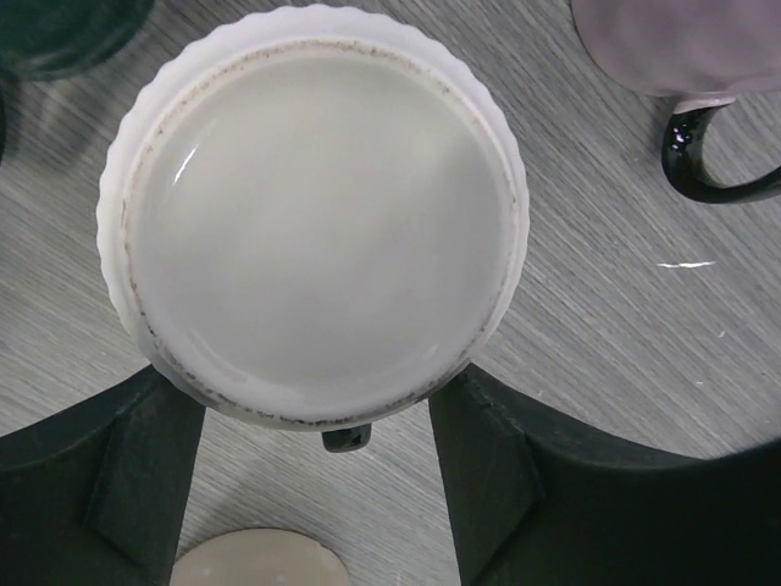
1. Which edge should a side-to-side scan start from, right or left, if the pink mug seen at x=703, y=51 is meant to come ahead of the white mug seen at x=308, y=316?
right
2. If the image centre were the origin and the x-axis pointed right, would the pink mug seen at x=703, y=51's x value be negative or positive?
positive
